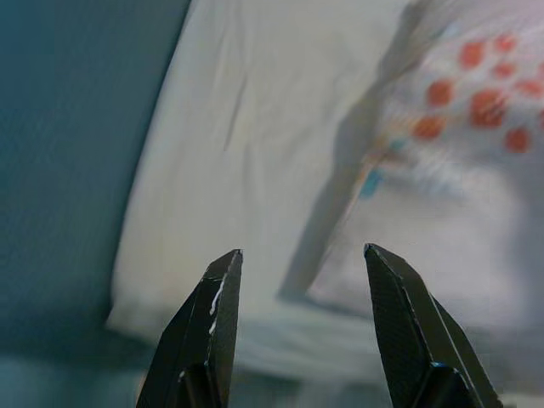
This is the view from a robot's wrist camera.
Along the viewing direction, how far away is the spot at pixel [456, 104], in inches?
14.5 inches.
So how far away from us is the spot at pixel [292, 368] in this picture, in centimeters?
41.3 centimeters.
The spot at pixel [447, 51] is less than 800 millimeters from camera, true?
Yes.
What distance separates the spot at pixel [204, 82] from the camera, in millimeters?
603 millimeters.
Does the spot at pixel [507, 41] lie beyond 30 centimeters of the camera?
Yes.
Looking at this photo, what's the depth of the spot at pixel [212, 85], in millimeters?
598 millimeters.
